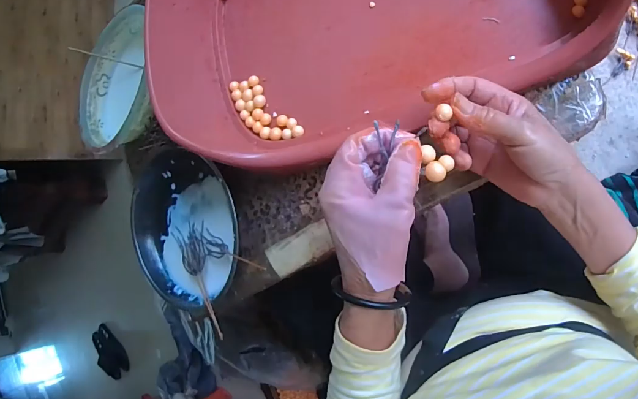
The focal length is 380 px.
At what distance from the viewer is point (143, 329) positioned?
1.359 metres

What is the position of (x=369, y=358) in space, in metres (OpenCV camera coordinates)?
(0.036, 0.125, 0.278)

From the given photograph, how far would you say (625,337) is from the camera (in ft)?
0.882

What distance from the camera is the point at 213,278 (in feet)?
1.519

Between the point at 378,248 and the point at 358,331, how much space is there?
0.073m

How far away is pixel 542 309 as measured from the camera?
0.301 metres

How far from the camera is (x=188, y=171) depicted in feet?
1.565

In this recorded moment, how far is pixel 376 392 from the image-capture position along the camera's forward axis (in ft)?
0.976

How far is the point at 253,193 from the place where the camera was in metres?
0.435

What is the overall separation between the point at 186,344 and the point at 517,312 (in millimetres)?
969

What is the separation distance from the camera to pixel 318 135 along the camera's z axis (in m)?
0.374

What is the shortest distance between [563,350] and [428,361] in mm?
139

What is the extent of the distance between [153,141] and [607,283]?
1.855 ft

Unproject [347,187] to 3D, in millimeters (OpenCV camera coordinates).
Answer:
(20, -8, 260)

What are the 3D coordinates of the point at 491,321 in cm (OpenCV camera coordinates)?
(15.9, 11.5, 31.4)

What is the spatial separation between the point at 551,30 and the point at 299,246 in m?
0.341

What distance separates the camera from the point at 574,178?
23.6 centimetres
